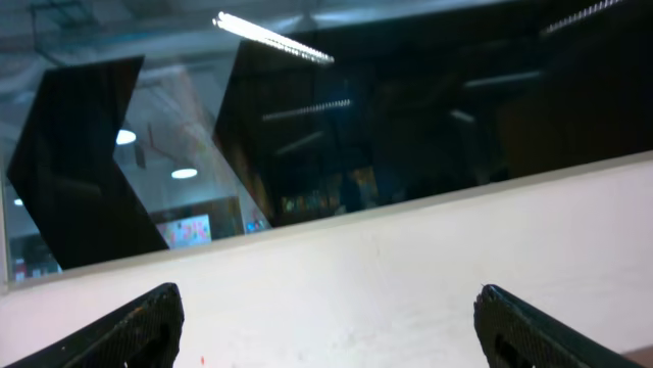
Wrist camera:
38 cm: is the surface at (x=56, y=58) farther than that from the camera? yes
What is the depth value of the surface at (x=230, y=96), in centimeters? Looks like 68 cm.
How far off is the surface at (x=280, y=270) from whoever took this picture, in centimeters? Roughly 64 cm from the viewpoint.
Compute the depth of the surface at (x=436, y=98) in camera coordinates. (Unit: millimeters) It's roughly 706 mm from the lens.
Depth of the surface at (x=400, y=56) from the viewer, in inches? The camera is 28 in from the surface at (x=400, y=56).
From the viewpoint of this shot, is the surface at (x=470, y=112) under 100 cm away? yes
